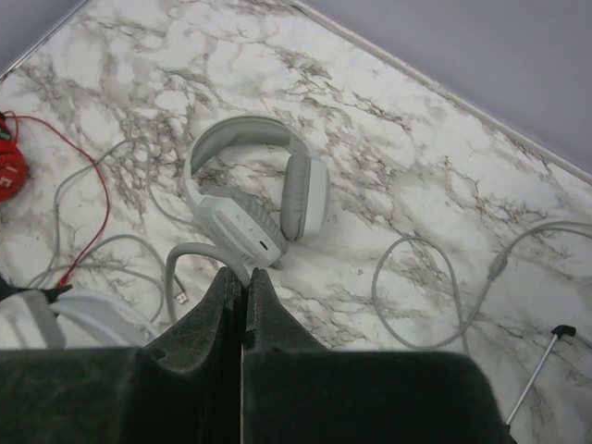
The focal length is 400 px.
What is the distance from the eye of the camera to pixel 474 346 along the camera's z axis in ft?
1.657

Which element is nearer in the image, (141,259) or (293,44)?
(141,259)

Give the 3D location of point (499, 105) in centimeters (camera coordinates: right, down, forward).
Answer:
(28.5, -16.4, 59.0)

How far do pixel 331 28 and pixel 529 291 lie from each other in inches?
18.95

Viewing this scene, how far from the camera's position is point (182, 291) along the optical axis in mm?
522

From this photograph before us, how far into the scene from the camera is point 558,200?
56.2cm

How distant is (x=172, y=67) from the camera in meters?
0.633

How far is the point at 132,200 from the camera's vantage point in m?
0.564

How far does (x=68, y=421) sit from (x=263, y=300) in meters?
0.077

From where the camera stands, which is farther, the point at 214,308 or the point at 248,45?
the point at 248,45

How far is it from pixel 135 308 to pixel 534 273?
518 millimetres

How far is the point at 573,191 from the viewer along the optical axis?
0.565 meters

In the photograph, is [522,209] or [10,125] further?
[10,125]

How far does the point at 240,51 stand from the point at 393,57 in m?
0.240

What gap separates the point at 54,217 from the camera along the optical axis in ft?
1.827

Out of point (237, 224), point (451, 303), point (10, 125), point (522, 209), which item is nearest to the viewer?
point (237, 224)

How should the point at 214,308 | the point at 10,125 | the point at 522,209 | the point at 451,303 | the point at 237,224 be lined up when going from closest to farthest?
the point at 214,308
the point at 237,224
the point at 451,303
the point at 522,209
the point at 10,125

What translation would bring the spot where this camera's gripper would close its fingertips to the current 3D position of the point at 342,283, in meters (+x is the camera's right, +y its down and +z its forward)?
(0.077, 0.060, 0.381)

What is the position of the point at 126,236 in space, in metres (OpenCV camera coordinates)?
(-0.239, 0.020, 0.547)

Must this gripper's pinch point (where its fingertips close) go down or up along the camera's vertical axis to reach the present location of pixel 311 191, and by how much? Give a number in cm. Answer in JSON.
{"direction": "up", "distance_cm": 5.5}

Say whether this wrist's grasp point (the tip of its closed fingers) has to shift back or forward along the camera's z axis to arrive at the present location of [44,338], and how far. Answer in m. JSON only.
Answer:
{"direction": "forward", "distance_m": 0.065}

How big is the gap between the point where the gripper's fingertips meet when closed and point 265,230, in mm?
319

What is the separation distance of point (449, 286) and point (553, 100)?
266 mm

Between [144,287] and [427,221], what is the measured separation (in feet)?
1.284

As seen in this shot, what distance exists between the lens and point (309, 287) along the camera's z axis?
527mm

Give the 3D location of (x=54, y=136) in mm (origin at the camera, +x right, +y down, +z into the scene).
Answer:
(-380, -135, 598)

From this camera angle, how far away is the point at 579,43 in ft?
1.491
